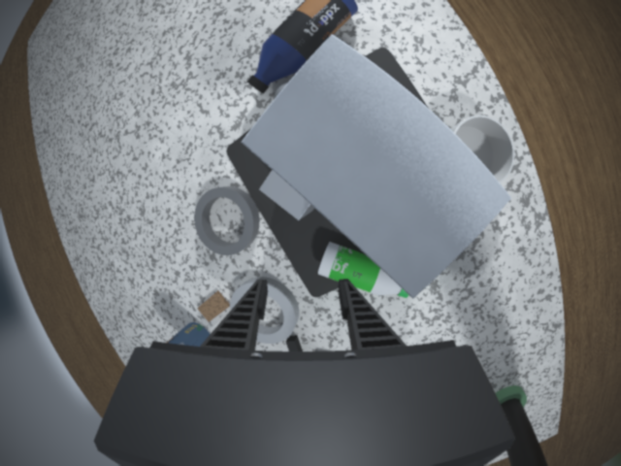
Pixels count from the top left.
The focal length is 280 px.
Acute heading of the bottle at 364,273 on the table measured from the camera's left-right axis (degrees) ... 17
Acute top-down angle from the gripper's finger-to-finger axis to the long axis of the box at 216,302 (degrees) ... 41
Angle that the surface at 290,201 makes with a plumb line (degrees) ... 90
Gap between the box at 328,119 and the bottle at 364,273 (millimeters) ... 57
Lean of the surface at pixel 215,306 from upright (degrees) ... 90
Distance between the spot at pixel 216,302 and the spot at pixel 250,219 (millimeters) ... 176
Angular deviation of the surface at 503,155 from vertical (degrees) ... 2
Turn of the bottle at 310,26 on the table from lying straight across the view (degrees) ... 48
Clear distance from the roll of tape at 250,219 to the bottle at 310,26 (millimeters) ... 144
